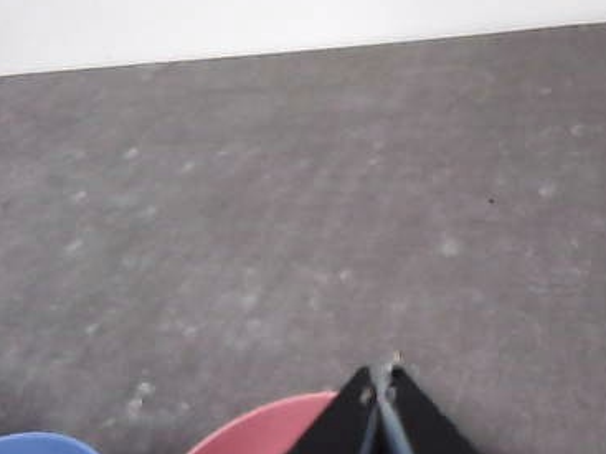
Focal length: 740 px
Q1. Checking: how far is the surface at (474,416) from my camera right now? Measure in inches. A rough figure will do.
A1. I'd estimate 16 inches.

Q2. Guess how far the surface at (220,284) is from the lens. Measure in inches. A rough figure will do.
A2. Roughly 21 inches.

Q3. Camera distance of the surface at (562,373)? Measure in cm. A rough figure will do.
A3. I'd say 40 centimeters.

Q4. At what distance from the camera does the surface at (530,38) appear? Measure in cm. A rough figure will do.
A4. The camera is 72 centimeters from the surface at (530,38).

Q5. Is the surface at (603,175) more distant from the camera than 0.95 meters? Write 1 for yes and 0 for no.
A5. 0

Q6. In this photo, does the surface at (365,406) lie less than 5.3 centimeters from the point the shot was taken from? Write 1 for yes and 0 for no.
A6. 0

